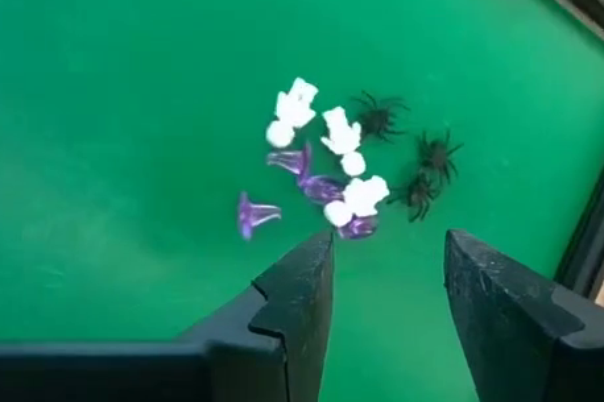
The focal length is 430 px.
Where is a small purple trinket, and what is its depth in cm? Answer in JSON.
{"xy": [253, 214], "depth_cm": 21.8}
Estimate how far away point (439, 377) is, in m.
0.254
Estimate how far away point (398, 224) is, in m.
0.242
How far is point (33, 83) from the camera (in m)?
0.189
